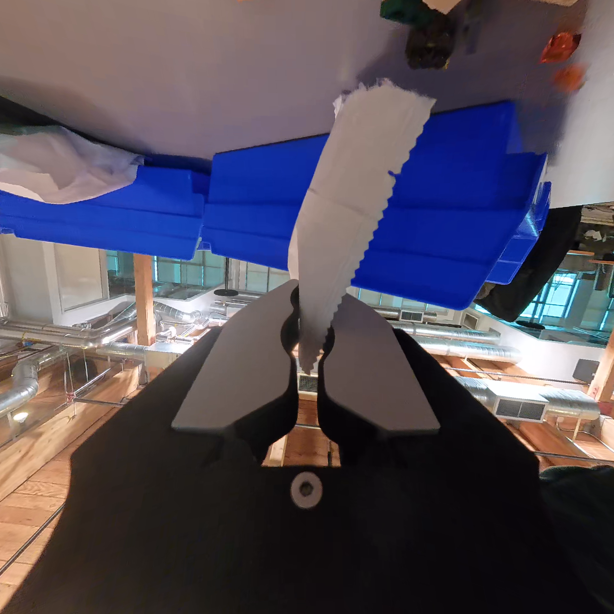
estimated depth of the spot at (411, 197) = 15.6 centimetres.
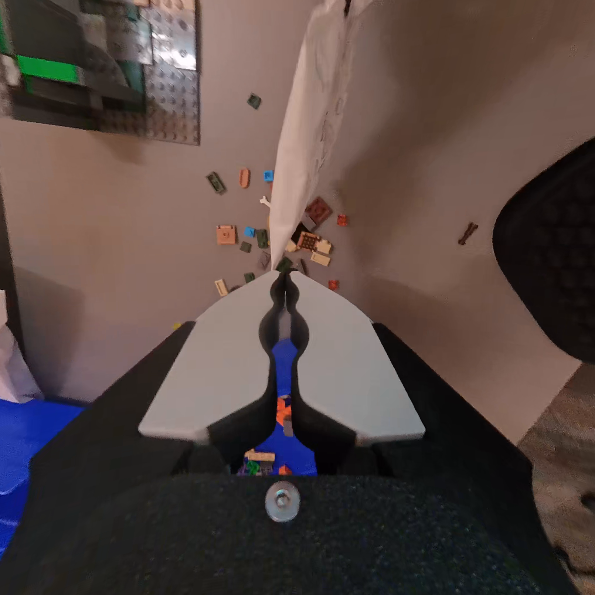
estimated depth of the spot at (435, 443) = 6.3 centimetres.
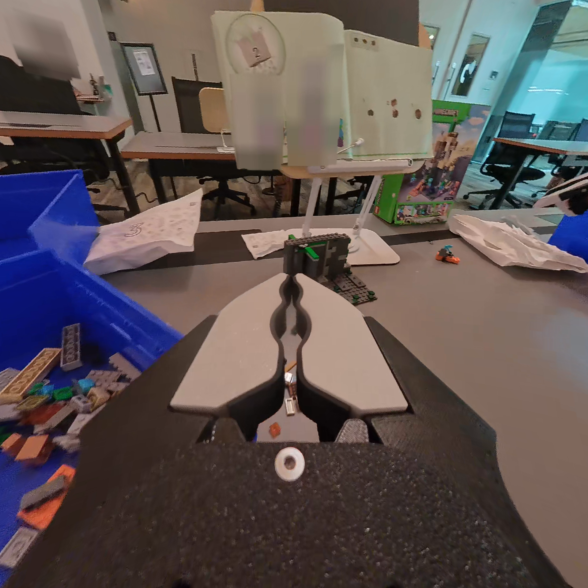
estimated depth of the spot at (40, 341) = 28.6 centimetres.
